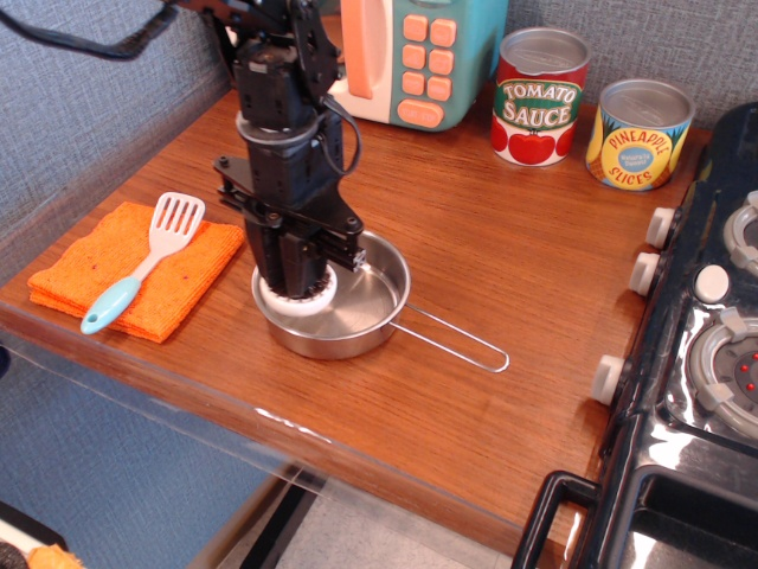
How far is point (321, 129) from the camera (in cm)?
36.9
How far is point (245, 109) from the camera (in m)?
0.348
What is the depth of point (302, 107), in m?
0.351
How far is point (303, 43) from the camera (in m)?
0.316
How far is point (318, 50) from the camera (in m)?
0.336
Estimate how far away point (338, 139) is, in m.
0.385
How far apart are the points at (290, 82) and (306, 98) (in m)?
0.017
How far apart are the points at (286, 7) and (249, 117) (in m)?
0.066
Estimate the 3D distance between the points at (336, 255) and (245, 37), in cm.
11.8
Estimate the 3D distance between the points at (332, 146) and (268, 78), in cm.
6.1
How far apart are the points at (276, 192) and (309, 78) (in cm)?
6.8
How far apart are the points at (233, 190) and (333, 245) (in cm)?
7.8
